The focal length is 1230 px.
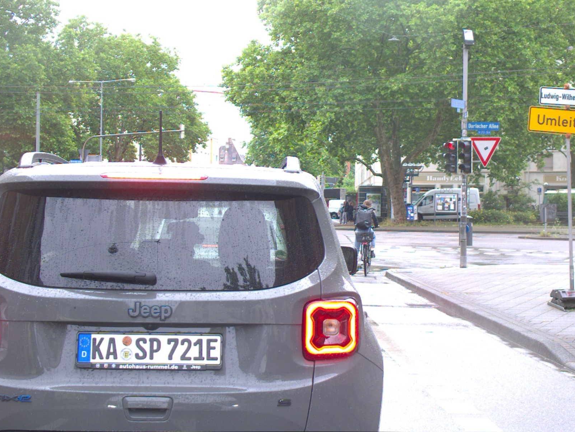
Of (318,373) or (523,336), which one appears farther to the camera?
(523,336)

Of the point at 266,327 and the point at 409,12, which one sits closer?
the point at 266,327

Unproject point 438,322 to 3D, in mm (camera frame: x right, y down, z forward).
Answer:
(2012, 1404, 16435)

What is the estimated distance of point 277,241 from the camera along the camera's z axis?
4.35 metres

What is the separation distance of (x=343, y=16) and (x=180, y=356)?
67.7 m

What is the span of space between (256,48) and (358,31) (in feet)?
29.0

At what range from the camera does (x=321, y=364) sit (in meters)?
4.52

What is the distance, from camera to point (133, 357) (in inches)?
172

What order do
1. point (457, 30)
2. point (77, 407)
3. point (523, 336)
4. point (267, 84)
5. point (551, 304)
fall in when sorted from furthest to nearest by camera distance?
point (267, 84)
point (457, 30)
point (551, 304)
point (523, 336)
point (77, 407)

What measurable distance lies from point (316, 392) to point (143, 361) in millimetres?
629

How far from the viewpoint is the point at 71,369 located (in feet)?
13.7

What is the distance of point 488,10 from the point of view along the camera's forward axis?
232ft

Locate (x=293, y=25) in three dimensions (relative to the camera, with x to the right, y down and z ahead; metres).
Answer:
(0.38, -11.54, 74.95)

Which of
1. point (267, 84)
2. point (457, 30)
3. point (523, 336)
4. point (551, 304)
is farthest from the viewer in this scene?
point (267, 84)

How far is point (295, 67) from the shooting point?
73596 mm

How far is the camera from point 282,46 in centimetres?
7916

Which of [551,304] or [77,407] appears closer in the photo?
[77,407]

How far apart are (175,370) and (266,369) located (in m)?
0.33

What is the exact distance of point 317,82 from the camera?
72.1 meters

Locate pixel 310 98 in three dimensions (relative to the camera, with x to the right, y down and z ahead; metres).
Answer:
(1.33, -6.78, 71.46)

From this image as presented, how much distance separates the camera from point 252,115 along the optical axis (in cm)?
7477

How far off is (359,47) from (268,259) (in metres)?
73.3

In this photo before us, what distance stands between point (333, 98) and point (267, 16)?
834cm
